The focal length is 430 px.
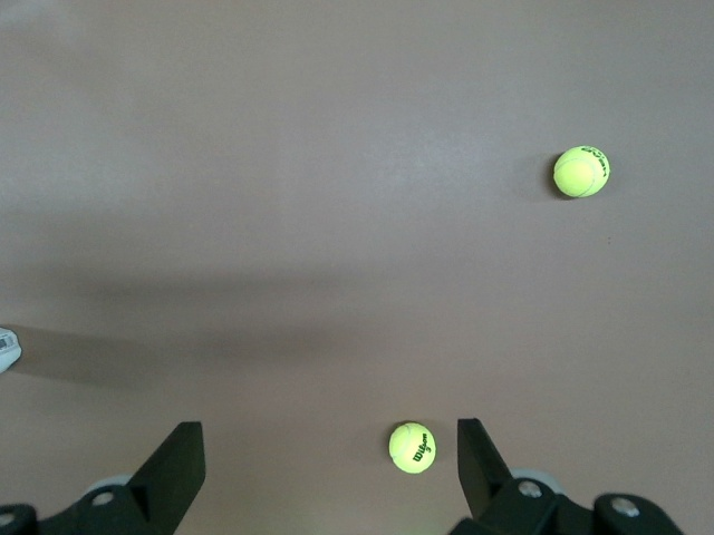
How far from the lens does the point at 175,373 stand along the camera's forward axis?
2.173 feet

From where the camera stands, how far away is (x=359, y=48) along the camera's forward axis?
583mm

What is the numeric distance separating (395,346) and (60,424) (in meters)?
0.55

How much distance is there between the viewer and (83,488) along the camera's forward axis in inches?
27.36

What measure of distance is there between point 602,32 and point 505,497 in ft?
2.18

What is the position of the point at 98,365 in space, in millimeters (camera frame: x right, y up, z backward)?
(-404, -149, -663)

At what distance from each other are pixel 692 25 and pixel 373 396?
672mm

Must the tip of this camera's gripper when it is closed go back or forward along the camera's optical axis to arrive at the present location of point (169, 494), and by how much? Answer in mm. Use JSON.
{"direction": "back", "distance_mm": 39}

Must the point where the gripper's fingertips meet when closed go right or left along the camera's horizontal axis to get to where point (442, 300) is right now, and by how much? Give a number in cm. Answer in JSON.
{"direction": "right", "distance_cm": 13.2}

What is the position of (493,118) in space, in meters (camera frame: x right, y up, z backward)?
(0.185, 0.208, -0.593)

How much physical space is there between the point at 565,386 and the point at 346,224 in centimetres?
41.0

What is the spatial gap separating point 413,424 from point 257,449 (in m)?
0.25

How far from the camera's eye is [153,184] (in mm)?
619

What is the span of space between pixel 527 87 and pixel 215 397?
0.64 m

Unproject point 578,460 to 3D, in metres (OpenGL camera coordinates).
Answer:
(0.341, -0.300, -0.668)

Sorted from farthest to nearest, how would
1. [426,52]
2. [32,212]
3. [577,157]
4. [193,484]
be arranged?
[32,212]
[426,52]
[577,157]
[193,484]

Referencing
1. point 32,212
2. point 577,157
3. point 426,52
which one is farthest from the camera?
point 32,212

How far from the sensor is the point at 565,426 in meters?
0.66

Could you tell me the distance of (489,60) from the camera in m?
0.58

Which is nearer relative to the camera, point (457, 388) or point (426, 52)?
point (426, 52)

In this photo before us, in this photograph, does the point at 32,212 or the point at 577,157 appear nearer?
the point at 577,157

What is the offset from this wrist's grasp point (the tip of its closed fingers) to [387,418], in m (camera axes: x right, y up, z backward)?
(0.054, -0.170, -0.500)

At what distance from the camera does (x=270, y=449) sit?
2.222 ft

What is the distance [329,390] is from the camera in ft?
2.16

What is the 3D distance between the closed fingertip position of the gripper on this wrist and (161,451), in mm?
59

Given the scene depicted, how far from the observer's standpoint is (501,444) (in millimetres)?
666

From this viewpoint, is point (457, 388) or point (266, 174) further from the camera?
point (457, 388)
